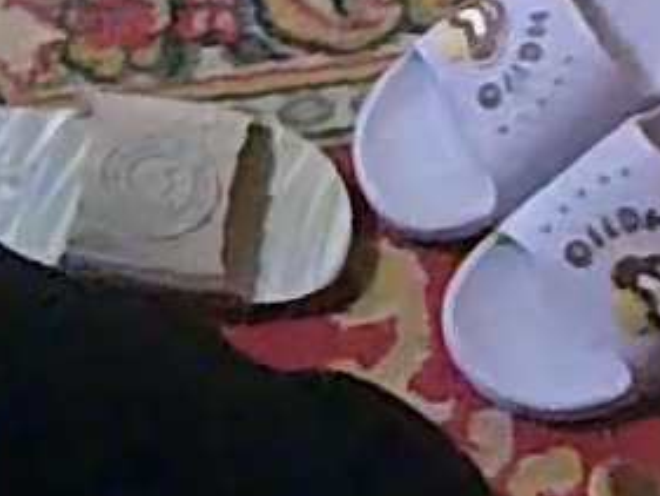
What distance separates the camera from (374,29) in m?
0.852

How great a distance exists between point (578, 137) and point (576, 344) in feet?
0.331

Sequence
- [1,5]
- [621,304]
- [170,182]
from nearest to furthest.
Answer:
[621,304]
[170,182]
[1,5]

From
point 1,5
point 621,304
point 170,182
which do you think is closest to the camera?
point 621,304

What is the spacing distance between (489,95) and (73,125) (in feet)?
0.743

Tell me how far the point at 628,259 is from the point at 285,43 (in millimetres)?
253

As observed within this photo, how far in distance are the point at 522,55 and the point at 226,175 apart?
166mm

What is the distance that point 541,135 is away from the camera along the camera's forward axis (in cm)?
75.3

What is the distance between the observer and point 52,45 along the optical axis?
0.882 meters

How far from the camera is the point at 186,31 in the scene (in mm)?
874

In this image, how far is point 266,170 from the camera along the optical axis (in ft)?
2.668

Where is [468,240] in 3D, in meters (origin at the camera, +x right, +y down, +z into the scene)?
(0.071, -0.004, 0.787)

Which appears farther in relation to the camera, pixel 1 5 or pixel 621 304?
pixel 1 5

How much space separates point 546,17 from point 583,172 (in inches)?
3.37

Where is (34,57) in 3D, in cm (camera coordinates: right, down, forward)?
(-16.6, -10.8, 88.2)

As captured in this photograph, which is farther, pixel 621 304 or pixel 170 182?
pixel 170 182

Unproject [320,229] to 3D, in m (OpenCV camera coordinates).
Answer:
(-0.005, -0.010, 0.801)

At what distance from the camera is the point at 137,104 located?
83.6 cm

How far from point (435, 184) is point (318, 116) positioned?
3.56 inches

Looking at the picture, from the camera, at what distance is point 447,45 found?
785 mm

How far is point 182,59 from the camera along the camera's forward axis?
871 mm

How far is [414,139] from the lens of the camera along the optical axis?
2.624 feet
